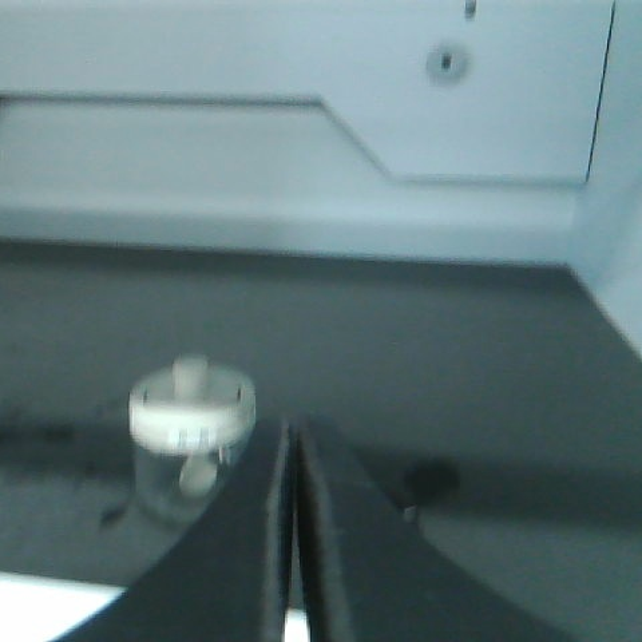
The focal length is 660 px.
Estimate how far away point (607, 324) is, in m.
0.762
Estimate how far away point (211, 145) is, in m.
1.005
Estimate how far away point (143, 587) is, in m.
0.069
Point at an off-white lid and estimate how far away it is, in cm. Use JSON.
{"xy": [191, 407], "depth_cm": 40.7}
